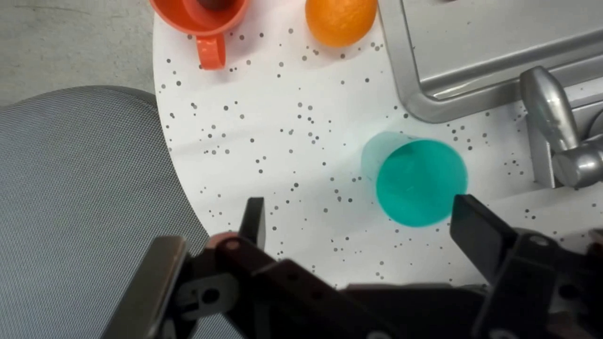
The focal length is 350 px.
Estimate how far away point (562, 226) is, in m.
0.26
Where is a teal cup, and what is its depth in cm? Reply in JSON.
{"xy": [420, 184], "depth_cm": 19.2}
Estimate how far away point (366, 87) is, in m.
0.24
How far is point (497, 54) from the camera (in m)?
0.29
